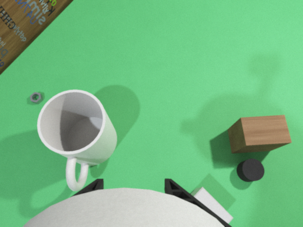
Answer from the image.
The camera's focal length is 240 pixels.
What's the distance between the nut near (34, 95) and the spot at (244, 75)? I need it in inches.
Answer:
13.5
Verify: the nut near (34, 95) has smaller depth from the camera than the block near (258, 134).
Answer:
no
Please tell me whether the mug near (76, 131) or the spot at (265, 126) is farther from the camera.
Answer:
mug near (76, 131)
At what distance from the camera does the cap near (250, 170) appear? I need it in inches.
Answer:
12.8
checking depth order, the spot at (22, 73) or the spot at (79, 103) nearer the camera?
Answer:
spot at (79, 103)
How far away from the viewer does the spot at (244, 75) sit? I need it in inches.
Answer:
15.8
